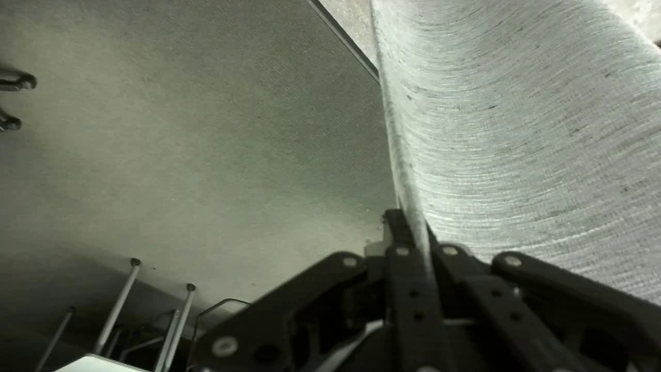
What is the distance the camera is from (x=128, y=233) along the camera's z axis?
8.506 ft

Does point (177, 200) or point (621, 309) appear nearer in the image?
point (621, 309)

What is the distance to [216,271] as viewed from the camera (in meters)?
2.880

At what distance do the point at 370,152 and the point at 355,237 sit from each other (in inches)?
28.34

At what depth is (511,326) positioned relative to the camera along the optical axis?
85 millimetres

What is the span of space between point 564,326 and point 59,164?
2603mm

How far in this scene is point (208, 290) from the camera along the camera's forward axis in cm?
309.7

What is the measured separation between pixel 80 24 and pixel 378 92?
4.206 ft

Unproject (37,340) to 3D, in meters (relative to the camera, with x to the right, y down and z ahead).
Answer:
(-3.153, 1.652, 4.065)

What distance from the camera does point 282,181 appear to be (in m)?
2.152

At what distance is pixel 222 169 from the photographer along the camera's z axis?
211.1cm

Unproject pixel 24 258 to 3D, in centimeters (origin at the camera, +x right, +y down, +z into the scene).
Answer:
(-234.3, 54.4, 288.8)

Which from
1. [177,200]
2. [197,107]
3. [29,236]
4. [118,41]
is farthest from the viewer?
[29,236]

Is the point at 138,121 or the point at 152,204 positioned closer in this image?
the point at 138,121

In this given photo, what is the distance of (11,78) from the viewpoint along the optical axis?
69.14 inches

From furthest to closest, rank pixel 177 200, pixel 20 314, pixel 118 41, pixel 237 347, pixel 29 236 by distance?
1. pixel 20 314
2. pixel 29 236
3. pixel 177 200
4. pixel 118 41
5. pixel 237 347

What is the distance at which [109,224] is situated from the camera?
2.526 meters

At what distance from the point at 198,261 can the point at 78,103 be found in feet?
4.486

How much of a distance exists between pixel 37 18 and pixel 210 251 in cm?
165.6

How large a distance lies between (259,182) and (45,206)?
1.450 meters

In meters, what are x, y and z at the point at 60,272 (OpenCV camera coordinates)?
(-2.159, 0.683, 3.015)

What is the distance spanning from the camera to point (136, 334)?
11.630 ft
